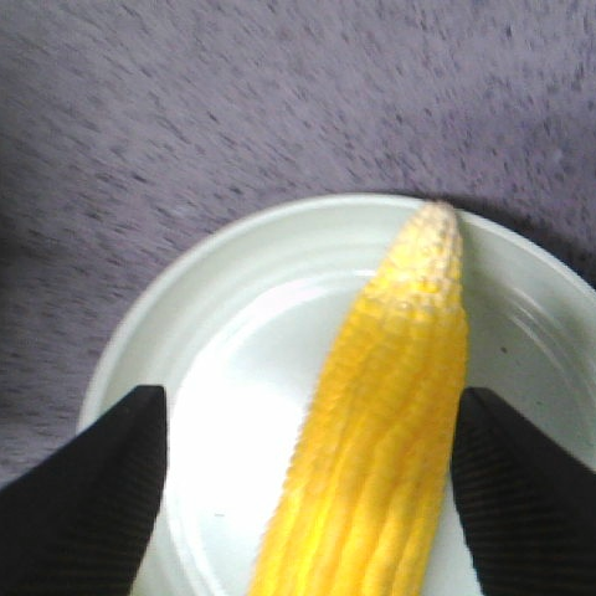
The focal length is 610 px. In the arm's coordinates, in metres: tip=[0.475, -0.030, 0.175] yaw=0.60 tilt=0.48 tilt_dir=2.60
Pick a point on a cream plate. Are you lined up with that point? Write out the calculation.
Cream plate: at (234, 329)
Where the gripper would land: (358, 393)
Error right in the picture ≈ -0.052 m
Error up in the picture ≈ 0.018 m
Picture right, in the arm's axes = (cos(yaw), sin(yaw)) = (cos(0.60), sin(0.60)) = (0.825, 0.565)
Picture up, in the arm's axes = (-sin(yaw), cos(yaw)) = (-0.565, 0.825)
Move = error right × picture right + error up × picture up = -0.052 × (0.825, 0.565) + 0.018 × (-0.565, 0.825) = (-0.053, -0.015) m
Target = tip + move = (0.475, -0.030) + (-0.053, -0.015) = (0.422, -0.045) m
Length of the move = √((-0.053)² + (-0.015)²) = 0.055 m
Lined up (within 0.02 m)? 0.055 ≥ 0.02, so no
